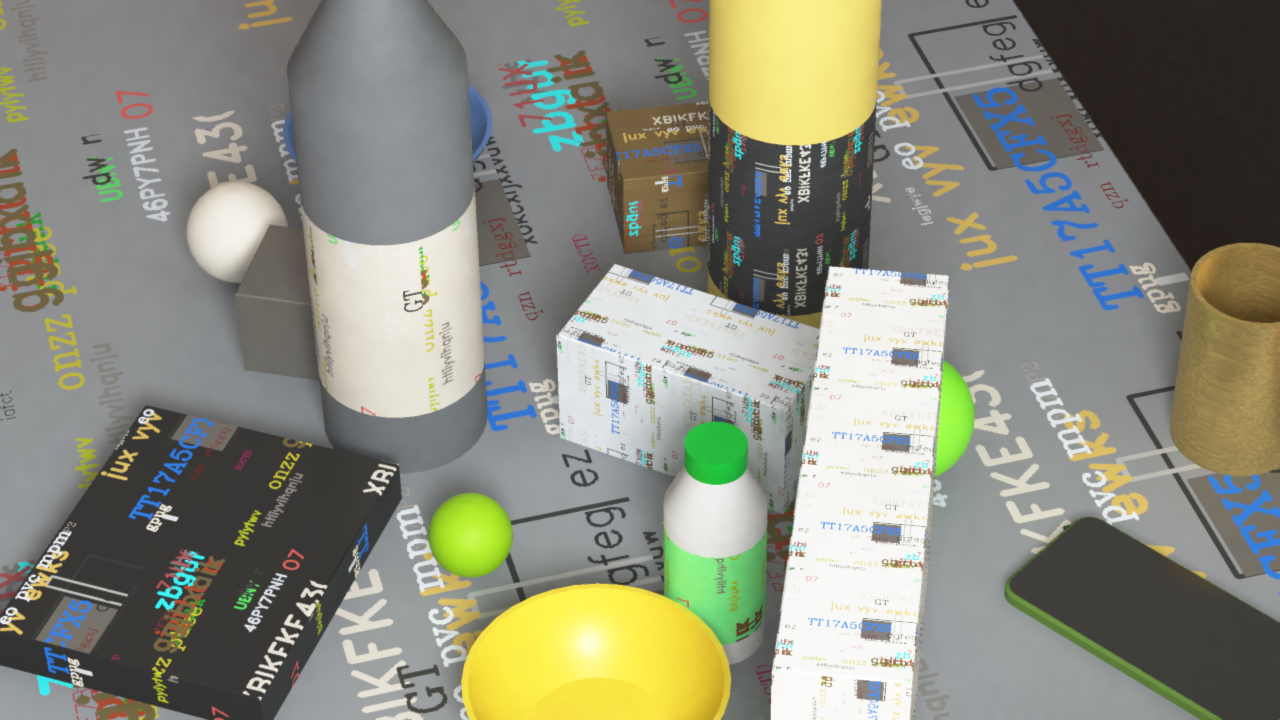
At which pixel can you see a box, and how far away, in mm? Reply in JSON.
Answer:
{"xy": [864, 502], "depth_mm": 1319}

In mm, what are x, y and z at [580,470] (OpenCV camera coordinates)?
(-31, 58, 1613)

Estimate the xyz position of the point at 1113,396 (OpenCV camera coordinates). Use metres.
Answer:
(0.256, 0.020, 1.652)

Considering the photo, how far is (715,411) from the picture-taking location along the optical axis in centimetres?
156.2

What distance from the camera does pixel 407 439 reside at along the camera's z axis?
159.7 cm

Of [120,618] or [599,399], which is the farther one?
[599,399]

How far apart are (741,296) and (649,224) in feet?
0.363

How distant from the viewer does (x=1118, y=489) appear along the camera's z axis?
1598 millimetres

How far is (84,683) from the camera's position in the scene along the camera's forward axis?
1497 mm

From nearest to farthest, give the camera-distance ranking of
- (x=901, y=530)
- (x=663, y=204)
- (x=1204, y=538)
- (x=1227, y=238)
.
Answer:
1. (x=901, y=530)
2. (x=1204, y=538)
3. (x=663, y=204)
4. (x=1227, y=238)

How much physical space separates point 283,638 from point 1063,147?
0.599 metres

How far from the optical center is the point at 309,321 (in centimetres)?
164.0

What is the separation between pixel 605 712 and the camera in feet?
4.852

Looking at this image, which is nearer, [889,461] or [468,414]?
[889,461]

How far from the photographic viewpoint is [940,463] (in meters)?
1.574

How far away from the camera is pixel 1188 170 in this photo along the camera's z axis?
7.561ft

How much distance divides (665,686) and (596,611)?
0.165ft

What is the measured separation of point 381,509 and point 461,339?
96 mm
